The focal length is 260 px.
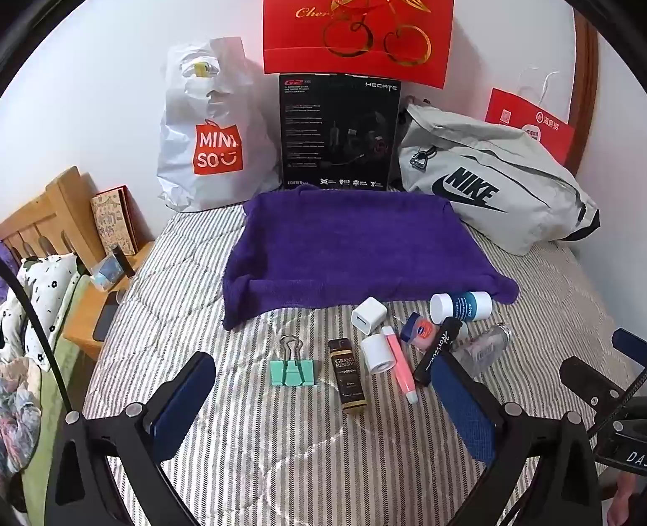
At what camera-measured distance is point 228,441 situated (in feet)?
0.59

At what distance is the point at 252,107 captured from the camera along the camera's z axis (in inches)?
13.21

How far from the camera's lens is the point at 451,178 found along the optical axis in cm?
39.5

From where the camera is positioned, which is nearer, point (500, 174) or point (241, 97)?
point (241, 97)

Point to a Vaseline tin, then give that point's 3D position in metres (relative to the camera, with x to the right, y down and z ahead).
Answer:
(420,327), at (0.103, 0.067, 0.253)

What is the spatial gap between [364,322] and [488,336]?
0.14 meters

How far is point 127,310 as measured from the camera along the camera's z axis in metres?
0.28

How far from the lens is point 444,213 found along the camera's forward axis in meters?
0.40

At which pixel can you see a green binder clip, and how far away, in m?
[293, 369], 0.226 m

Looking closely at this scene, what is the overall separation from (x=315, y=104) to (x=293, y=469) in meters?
0.49

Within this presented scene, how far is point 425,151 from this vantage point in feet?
1.39

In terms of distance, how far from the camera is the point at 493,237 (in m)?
0.38

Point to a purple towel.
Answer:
(353,250)

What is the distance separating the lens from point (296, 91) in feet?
1.19

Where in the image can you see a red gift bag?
(357, 32)

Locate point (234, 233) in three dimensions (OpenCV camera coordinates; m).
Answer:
(-0.144, -0.049, 0.398)

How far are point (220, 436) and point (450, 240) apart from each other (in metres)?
0.41

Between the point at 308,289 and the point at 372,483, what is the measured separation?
0.20 meters

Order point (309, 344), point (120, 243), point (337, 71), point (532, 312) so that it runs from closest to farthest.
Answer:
1. point (309, 344)
2. point (532, 312)
3. point (337, 71)
4. point (120, 243)

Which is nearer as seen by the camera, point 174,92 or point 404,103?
point 174,92

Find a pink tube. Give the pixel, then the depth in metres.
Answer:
(400,367), 0.225 metres

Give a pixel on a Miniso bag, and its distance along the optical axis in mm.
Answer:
(210,136), 341 mm

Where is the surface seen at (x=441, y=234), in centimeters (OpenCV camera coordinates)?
(19.5, -4.9, 39.3)
